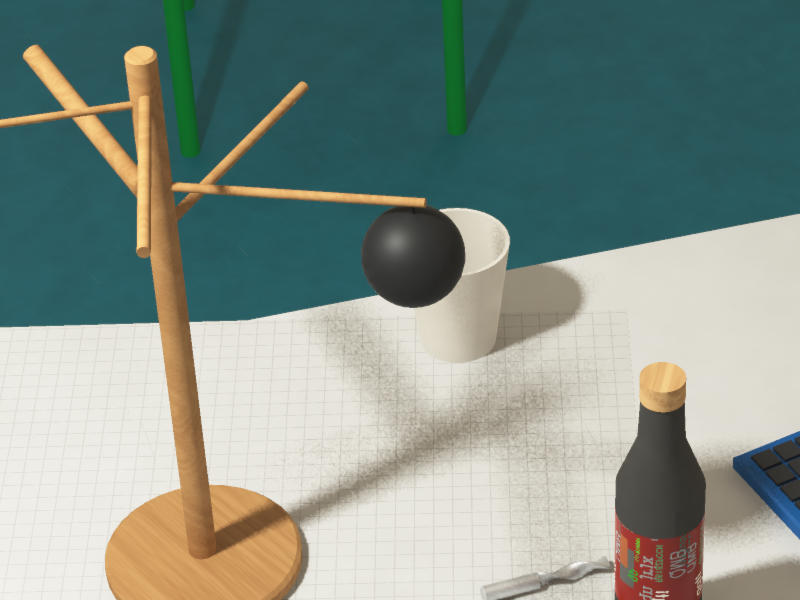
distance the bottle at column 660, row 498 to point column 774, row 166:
2.05 m
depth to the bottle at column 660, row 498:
1.79 m
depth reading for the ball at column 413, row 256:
1.70 m
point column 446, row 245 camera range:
1.71 m
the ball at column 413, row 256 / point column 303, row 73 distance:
2.33 m
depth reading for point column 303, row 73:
4.00 m
